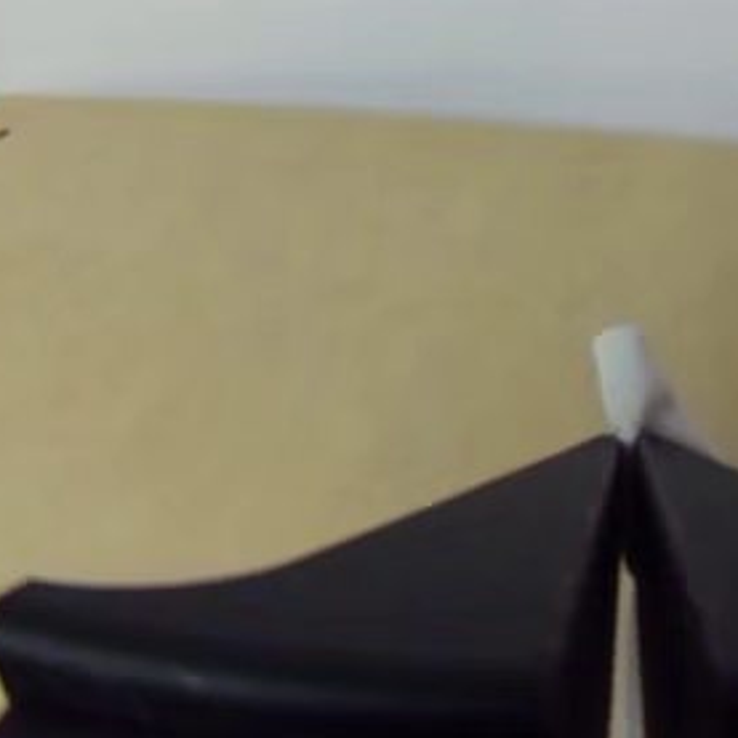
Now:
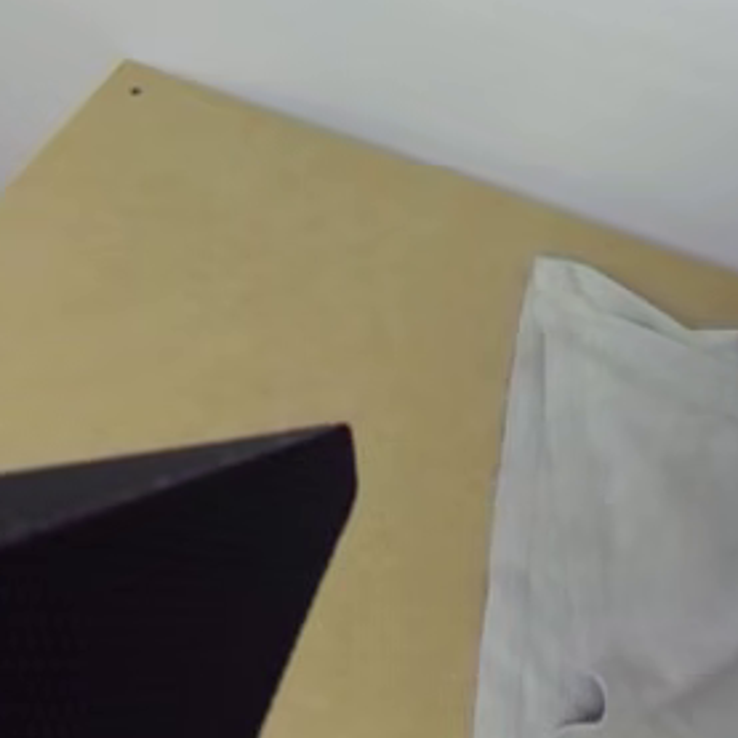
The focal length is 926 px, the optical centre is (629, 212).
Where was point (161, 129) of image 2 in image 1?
[28, 177]
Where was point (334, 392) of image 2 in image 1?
hidden
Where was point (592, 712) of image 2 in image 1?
out of view
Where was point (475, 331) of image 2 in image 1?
[586, 402]
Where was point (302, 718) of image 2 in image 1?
out of view
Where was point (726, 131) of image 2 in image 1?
out of view
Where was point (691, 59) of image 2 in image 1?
out of view
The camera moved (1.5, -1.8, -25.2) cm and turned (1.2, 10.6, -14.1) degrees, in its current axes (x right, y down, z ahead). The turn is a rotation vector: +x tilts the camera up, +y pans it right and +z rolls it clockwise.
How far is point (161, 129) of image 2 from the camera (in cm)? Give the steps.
Same point in image 1: (28, 177)
Lens distortion: too large to triangulate
Estimated depth ≈ 49.7 cm
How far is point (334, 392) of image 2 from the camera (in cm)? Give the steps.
Same point in image 1: hidden, so can't triangulate
Estimated depth ≈ 41.8 cm
